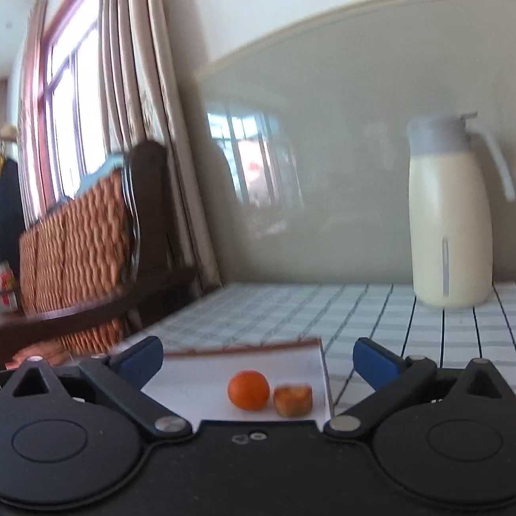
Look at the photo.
Input: Edge to edge, how wide is the whole mandarin?
Output: Best guess: 0.038m.
Input: In three-dimensional space, how far apart are the whole mandarin near (248, 389) and the checked cloth near (504, 325)?
Output: Around 0.321m, point to point.
Input: What depth does the camera see the cream thermos jug at?
Output: It's about 0.328m away.
Input: Camera-wise, the checked cloth or the whole mandarin, which is closer?
Output: The closer one is the whole mandarin.
